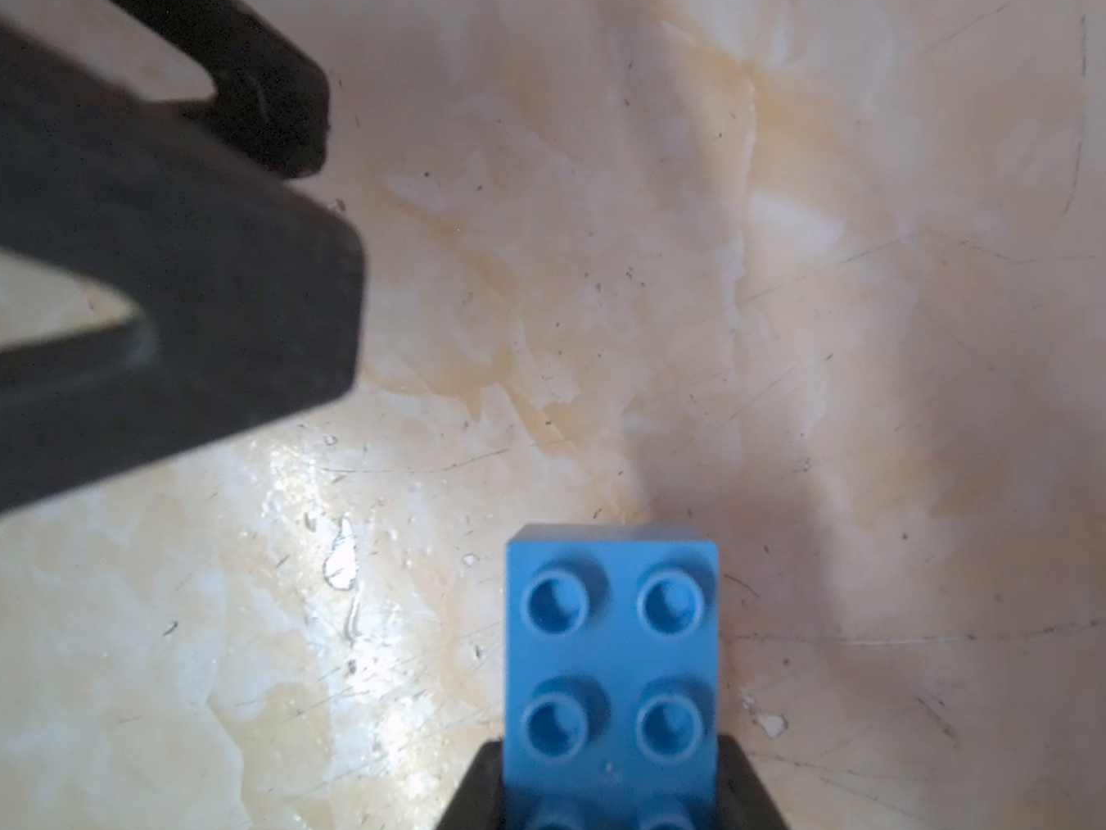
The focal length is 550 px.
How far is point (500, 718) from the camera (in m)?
0.143
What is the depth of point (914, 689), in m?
0.144
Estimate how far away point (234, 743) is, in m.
0.143
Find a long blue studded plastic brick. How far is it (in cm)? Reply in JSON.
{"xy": [611, 593], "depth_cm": 8.4}
